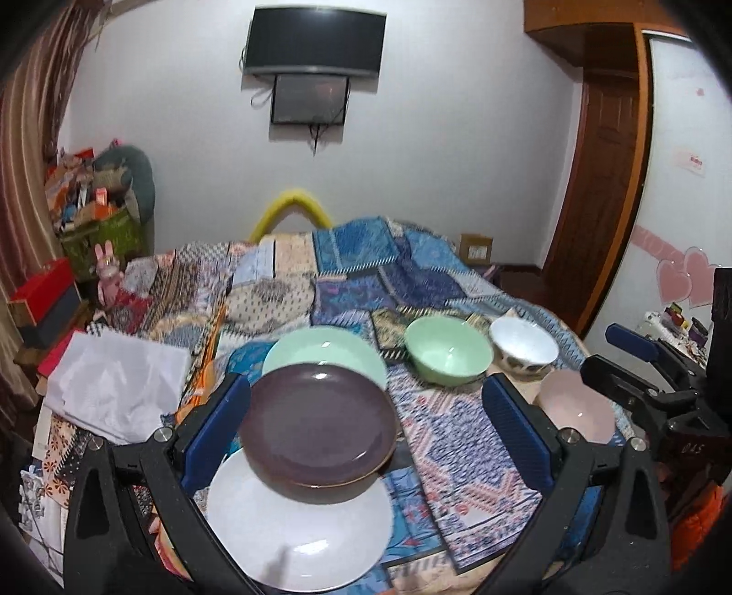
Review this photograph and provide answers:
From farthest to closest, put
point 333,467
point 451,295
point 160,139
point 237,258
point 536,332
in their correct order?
point 160,139, point 237,258, point 451,295, point 536,332, point 333,467

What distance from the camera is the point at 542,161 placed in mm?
1733

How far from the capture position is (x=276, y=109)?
1168 mm

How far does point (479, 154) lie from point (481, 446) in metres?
1.84

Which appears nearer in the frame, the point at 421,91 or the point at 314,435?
the point at 314,435

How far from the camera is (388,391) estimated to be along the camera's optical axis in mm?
392

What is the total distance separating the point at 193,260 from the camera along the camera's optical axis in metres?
0.88

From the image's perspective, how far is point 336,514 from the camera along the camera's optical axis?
23.4cm

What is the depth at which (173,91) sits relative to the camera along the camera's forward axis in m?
0.97

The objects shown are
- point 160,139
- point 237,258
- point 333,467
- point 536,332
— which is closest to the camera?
point 333,467

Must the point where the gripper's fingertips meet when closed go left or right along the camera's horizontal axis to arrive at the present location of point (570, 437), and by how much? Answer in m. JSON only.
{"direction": "right", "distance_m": 0.062}

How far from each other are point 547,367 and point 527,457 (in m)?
0.48

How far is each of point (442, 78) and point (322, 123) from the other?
2.663ft

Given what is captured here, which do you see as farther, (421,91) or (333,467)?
(421,91)

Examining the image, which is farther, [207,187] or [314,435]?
[207,187]

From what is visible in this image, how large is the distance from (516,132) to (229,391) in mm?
2220

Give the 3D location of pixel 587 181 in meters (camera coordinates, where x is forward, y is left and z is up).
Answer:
(1.581, -1.750, 0.914)

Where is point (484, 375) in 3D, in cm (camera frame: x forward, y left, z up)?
(42.4, -19.5, -13.0)

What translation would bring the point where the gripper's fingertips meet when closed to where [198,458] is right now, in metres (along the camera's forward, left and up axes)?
(-0.067, 0.051, -0.014)

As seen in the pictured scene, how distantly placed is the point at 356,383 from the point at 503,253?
2.15 meters

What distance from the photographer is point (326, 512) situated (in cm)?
23.6

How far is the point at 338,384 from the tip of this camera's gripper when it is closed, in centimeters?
25.6

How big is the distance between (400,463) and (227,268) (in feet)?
2.81

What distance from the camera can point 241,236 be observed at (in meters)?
1.56

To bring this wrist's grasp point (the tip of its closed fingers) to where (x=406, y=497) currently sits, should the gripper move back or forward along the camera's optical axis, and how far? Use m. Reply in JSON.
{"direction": "forward", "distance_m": 0.124}

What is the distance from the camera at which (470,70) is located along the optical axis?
1274 millimetres

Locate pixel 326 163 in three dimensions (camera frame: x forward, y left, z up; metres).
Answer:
(1.463, 0.227, 0.755)
